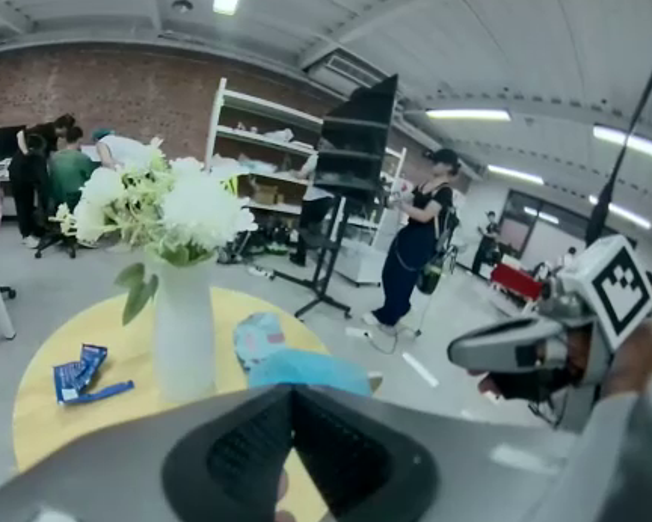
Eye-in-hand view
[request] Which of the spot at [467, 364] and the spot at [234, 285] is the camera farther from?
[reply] The spot at [234, 285]
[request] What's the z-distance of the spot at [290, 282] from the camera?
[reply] 2352mm
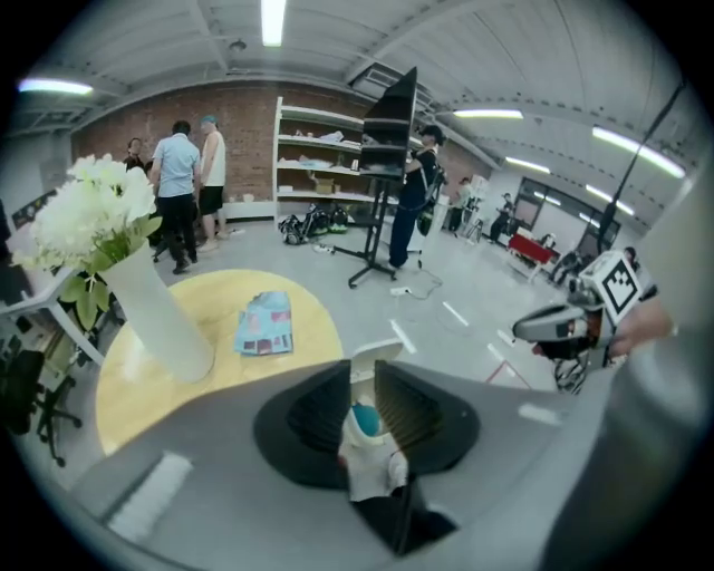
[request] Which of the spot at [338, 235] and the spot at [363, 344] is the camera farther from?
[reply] The spot at [338, 235]
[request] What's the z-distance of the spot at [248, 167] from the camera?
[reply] 2279mm
